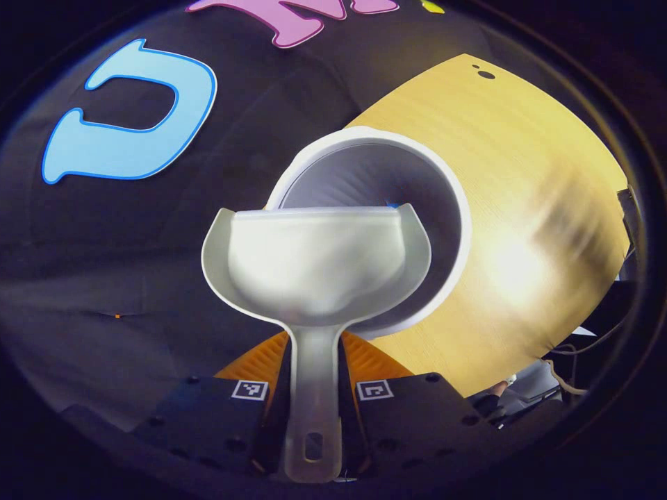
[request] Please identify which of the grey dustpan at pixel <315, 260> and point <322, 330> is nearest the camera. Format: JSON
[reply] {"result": "point <322, 330>"}
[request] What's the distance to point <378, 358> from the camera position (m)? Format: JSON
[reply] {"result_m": 0.101}
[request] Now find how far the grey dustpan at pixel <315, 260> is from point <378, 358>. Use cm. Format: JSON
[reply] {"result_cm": 8.5}
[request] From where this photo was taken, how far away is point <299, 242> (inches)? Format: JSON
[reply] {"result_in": 6.0}
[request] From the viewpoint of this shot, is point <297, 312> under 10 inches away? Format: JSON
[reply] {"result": true}
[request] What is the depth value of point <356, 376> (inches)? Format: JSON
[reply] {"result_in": 3.4}
